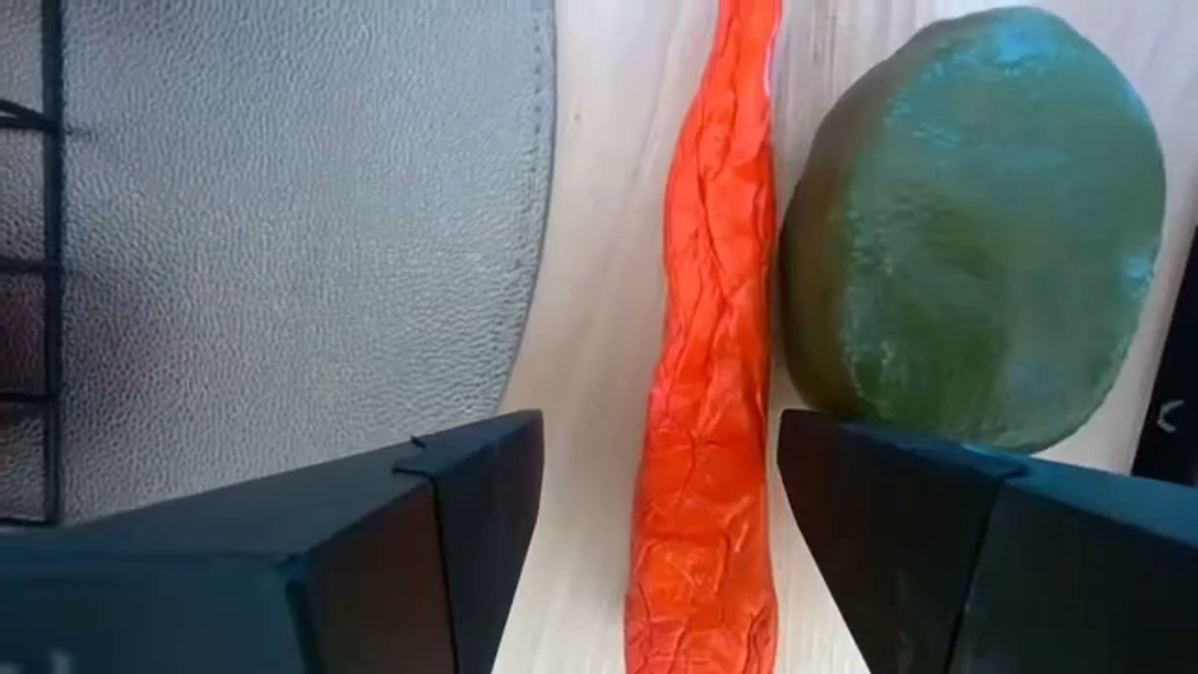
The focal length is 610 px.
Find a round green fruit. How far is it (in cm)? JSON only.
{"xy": [964, 225], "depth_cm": 9.2}
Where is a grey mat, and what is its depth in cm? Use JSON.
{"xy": [283, 246], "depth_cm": 12.7}
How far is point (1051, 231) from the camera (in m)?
0.095
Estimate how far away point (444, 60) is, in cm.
12.7
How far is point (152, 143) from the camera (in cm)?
12.6
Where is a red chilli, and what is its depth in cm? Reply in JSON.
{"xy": [721, 319], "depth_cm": 11.1}
